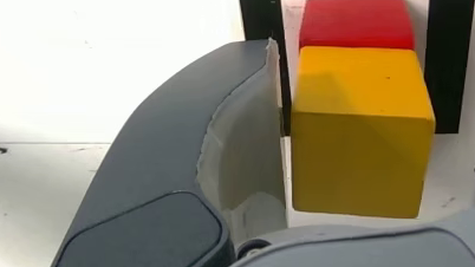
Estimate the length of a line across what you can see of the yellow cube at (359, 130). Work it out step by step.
Actual size ≈ 3.9 cm
Edge pixels: (292, 127), (432, 135)
Size in the image = √((432 - 292)² + (135 - 127)²) = 140 px
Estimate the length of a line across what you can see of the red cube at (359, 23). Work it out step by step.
Actual size ≈ 4.0 cm
Edge pixels: (303, 23), (410, 23)
Size in the image = 410 - 303 = 107 px
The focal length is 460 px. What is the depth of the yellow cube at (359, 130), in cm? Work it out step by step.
Distance from the camera = focal length × actual size / size in the image = 460 × 3.9 / 140 = 12.8 cm
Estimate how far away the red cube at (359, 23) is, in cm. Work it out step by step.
Distance from the camera = focal length × actual size / size in the image = 460 × 4.0 / 107 = 17.2 cm
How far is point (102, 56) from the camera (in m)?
0.223
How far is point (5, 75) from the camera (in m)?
0.237
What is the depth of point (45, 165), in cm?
27.0
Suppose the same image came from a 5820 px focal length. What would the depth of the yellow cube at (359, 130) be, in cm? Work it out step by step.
Distance from the camera = focal length × actual size / size in the image = 5820 × 3.9 / 140 = 162.1 cm
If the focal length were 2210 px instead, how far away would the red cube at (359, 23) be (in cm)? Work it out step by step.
Distance from the camera = focal length × actual size / size in the image = 2210 × 4.0 / 107 = 82.6 cm
